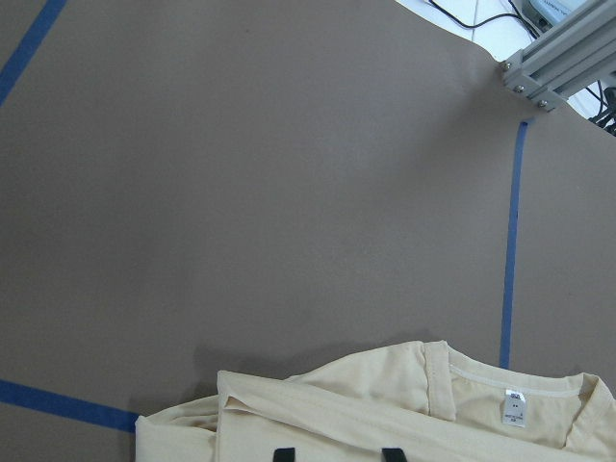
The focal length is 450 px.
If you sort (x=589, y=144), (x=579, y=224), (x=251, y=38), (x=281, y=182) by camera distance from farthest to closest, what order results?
(x=589, y=144), (x=579, y=224), (x=251, y=38), (x=281, y=182)

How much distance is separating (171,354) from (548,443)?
299 mm

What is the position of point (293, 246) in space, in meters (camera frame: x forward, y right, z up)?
(0.314, -0.011, -0.009)

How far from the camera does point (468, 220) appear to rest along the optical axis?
38.7 centimetres

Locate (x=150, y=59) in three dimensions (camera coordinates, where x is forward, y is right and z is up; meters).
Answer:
(0.310, -0.109, 0.121)

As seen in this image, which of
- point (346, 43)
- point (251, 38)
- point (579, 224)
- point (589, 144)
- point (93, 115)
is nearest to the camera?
point (93, 115)

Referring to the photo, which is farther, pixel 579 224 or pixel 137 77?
pixel 579 224

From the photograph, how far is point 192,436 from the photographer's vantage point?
0.252 meters

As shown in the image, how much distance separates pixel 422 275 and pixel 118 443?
234 millimetres

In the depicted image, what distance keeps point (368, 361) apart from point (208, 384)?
0.359 feet

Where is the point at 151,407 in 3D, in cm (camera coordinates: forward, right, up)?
(25.1, -8.8, -9.8)

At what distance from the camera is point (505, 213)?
408mm

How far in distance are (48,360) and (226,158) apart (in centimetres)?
16.3

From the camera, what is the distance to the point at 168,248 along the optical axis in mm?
279

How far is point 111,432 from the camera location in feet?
0.786

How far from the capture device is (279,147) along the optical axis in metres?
0.332

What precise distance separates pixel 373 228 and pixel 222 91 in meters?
0.151

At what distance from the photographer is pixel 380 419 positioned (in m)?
0.301

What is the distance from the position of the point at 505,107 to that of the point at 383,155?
0.556 feet

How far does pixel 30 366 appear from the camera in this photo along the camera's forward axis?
9.18 inches

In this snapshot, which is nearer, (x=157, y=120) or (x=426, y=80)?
(x=157, y=120)

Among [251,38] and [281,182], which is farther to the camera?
[251,38]

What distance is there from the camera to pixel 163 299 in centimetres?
26.9
